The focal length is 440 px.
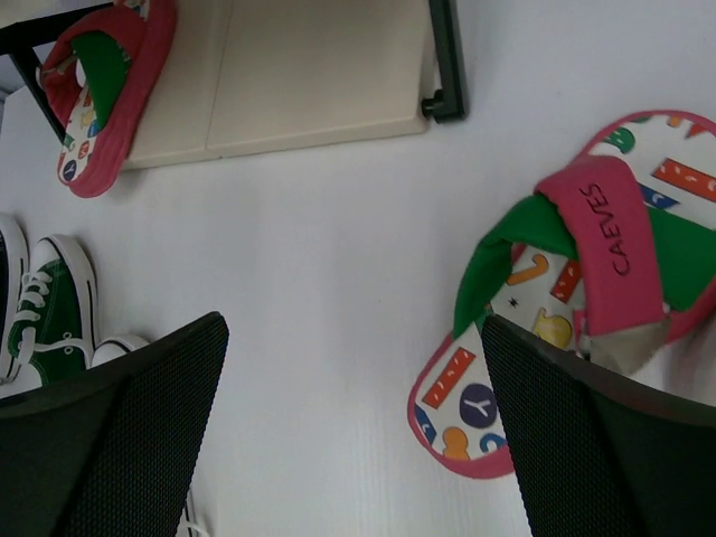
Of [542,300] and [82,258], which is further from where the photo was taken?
[82,258]

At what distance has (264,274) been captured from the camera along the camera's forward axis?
410mm

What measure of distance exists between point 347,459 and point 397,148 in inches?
9.95

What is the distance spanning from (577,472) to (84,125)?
57.4 centimetres

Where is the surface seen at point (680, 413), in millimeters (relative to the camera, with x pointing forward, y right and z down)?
(66, 49, 22)

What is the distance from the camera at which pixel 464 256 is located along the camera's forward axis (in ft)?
1.05

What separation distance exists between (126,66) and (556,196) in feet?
1.57

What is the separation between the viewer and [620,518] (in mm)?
73

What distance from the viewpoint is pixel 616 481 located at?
0.232ft

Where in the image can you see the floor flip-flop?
(582, 280)

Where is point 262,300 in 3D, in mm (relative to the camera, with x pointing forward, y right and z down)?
(407, -90, 30)

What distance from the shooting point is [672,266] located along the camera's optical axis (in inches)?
8.53

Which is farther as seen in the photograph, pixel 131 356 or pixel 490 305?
pixel 490 305

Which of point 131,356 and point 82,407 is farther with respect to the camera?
point 131,356

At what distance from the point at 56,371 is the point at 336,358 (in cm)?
32.0

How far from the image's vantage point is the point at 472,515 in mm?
290

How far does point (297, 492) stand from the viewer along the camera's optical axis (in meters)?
0.36

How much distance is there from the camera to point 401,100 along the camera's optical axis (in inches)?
13.37
